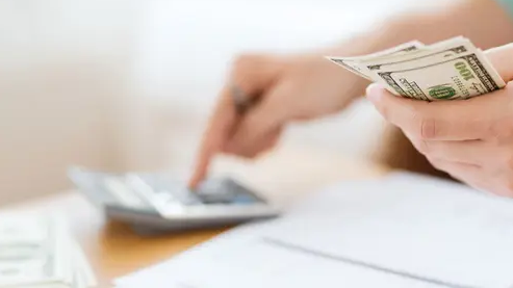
Find the depth of the calculator at (x=170, y=201). Give it in millimetres. Number only. Answer: 1179
